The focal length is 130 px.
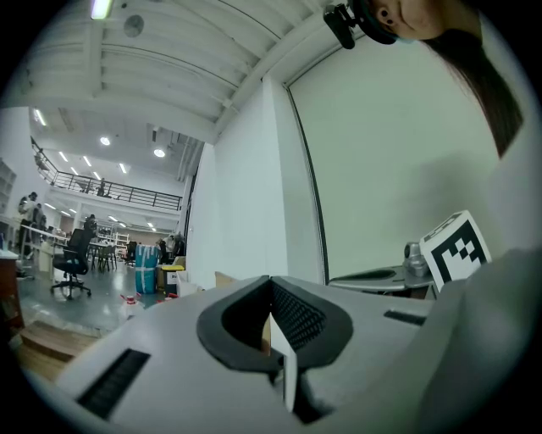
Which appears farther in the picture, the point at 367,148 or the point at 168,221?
the point at 168,221

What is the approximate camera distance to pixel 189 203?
525.9 centimetres

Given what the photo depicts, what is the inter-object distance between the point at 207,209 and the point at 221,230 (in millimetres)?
586

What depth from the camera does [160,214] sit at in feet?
15.696

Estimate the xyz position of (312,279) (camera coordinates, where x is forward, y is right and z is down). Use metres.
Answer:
(0.463, 0.166, 0.255)

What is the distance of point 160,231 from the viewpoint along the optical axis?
15.621 feet

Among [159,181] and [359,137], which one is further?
[159,181]

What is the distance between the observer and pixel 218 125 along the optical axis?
152.2 centimetres

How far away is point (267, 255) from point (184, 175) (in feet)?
23.906

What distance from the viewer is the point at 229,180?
0.972 meters

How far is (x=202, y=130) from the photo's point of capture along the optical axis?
1466mm

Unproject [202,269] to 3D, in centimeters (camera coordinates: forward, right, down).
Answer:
(120.0, -71.2, 57.0)

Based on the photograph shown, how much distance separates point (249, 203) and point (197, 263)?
1259 mm

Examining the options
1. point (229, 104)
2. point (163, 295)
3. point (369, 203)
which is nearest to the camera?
point (369, 203)

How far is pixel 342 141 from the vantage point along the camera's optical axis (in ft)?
1.740

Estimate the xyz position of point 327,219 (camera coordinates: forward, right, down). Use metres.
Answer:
(0.542, 0.255, 0.021)

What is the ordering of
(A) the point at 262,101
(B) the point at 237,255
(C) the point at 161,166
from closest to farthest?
(B) the point at 237,255 → (A) the point at 262,101 → (C) the point at 161,166

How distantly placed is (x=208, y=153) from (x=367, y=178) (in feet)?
7.873

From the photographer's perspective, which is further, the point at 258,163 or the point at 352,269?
the point at 258,163

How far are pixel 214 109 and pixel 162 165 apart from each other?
18.907ft

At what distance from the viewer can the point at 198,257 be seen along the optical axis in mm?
1387

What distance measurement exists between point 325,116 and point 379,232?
69.7cm

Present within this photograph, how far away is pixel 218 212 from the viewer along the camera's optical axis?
3.394 ft
